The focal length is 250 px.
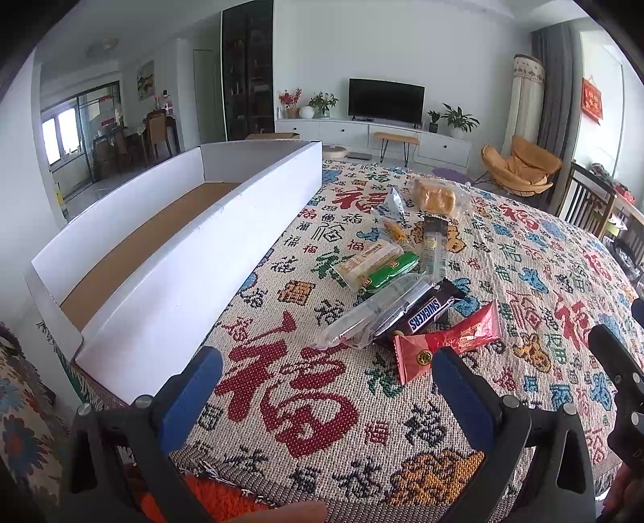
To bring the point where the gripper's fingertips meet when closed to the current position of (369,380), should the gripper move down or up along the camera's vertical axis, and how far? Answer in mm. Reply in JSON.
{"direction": "down", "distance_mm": 51}

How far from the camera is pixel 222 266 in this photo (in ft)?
0.74

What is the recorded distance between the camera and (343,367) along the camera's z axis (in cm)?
20.0

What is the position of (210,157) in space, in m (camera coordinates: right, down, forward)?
(-0.267, -0.279, 0.483)

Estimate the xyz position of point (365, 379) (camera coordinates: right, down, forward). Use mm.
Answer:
(33, 85, 192)

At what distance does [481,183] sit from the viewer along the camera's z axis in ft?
6.14

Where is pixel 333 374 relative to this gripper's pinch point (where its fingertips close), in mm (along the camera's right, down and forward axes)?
(7, 46, 65)

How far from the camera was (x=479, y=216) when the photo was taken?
0.43 m

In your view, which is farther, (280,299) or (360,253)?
(360,253)

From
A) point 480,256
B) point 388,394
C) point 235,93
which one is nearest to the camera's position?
point 388,394

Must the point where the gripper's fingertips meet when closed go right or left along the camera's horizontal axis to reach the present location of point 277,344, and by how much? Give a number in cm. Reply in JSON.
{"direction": "left", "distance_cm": 4.3}

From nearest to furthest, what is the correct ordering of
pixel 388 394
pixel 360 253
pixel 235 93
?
1. pixel 388 394
2. pixel 360 253
3. pixel 235 93

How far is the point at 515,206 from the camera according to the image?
0.51 meters

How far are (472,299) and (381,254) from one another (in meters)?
0.12

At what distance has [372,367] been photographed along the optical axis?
20.1cm

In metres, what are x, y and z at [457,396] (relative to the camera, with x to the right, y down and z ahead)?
(0.052, 0.048, 0.080)

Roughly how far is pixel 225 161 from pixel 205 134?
13.194 ft

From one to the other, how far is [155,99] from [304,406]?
488.6cm

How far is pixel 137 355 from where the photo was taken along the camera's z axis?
0.13 m

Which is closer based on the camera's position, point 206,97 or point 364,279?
point 364,279

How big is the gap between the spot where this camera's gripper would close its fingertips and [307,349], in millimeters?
91

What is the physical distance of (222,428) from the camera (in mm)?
153

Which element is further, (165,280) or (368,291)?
(368,291)

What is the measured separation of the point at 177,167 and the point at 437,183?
531mm

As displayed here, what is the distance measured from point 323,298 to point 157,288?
16.4 cm

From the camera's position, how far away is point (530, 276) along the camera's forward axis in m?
0.29

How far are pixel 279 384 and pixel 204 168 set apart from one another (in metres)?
0.54
